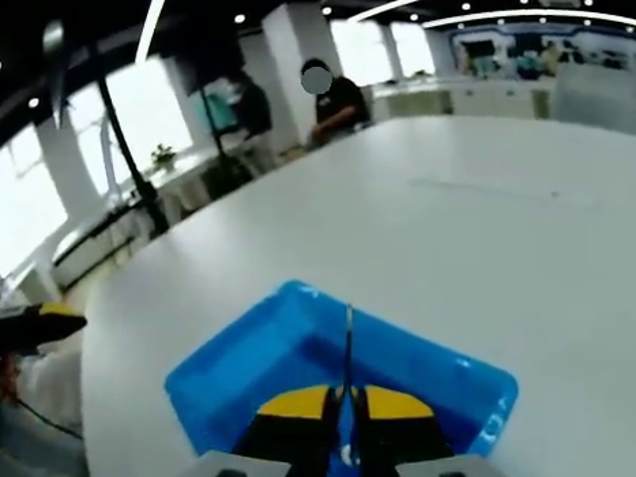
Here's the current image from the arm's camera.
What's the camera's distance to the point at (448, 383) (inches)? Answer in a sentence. The point at (448, 383) sits 4.8 inches from the camera.
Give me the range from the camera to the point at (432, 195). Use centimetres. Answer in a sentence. The camera sees the point at (432, 195) at a depth of 38.3 centimetres.
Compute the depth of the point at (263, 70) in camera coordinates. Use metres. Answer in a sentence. From the lens, the point at (263, 70) is about 3.875 metres away.
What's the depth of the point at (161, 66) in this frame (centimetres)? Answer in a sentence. The range from the camera to the point at (161, 66) is 311.8 centimetres.
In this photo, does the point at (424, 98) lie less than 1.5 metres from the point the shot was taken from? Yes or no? no
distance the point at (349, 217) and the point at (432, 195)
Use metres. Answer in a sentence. The direct distance between the point at (349, 217) and the point at (432, 195) works out to 0.123 metres.
